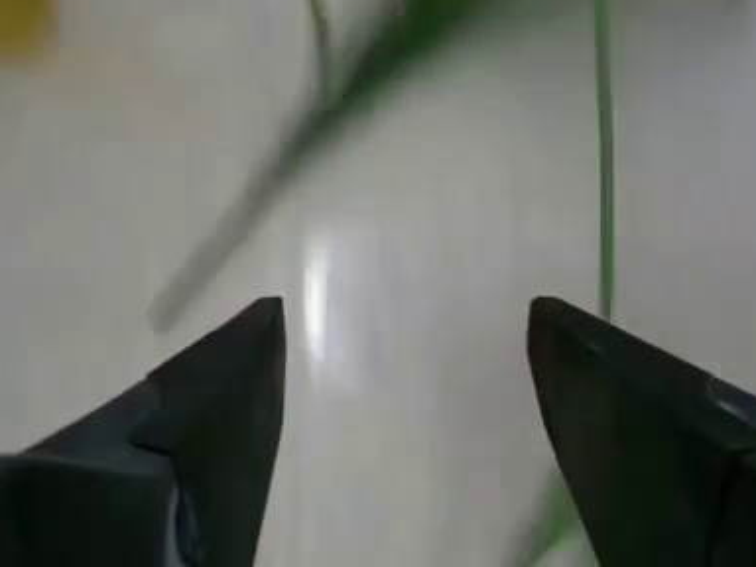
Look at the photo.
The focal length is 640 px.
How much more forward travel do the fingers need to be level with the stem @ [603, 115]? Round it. 22cm.
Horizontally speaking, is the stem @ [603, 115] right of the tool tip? Yes.
